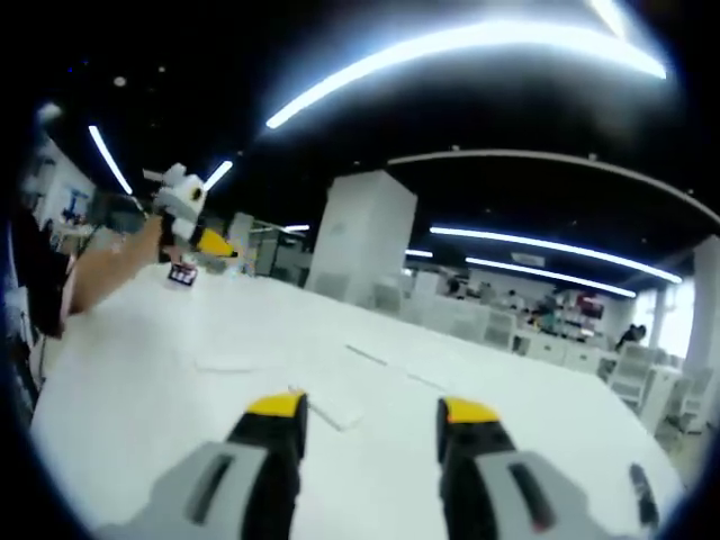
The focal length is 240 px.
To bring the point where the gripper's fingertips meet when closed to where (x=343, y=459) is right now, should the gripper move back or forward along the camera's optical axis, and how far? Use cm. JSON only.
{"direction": "forward", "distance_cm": 3.2}

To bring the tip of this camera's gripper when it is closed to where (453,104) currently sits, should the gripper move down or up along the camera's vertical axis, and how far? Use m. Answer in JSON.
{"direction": "up", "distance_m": 1.874}

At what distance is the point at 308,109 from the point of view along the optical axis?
7.213 feet

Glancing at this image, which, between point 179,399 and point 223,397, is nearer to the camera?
point 179,399

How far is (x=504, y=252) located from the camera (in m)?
4.334

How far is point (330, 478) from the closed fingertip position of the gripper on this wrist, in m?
0.100

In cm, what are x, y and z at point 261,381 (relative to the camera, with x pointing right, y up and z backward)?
(-13.0, -12.0, -25.3)

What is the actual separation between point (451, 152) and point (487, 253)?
107.55 inches

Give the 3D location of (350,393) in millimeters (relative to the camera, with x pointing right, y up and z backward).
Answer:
(-22, -141, -285)

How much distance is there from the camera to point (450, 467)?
59 millimetres

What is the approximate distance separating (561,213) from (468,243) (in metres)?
2.178

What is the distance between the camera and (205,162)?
3.368 metres

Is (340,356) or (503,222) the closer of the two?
(340,356)

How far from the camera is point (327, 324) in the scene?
0.648 metres

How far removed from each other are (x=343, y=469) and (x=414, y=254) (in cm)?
515.7

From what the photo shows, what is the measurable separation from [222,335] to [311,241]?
470.1cm

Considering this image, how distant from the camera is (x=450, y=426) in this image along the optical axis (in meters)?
0.074

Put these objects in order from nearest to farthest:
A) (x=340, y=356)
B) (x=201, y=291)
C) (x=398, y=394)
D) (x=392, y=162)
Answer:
(x=398, y=394) < (x=340, y=356) < (x=201, y=291) < (x=392, y=162)

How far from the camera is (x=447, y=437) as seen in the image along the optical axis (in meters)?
0.073

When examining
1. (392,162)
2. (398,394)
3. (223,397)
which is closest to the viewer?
(223,397)

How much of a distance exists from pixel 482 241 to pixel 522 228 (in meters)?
0.960

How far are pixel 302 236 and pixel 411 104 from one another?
364.1 centimetres

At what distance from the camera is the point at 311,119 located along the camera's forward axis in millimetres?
2389

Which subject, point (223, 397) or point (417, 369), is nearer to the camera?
point (223, 397)

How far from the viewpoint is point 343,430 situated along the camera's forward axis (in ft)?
0.668

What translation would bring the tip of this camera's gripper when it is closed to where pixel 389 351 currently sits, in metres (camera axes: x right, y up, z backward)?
(0.039, -0.094, -0.385)

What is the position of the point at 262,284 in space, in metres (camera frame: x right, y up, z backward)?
(-0.553, 0.004, -1.165)
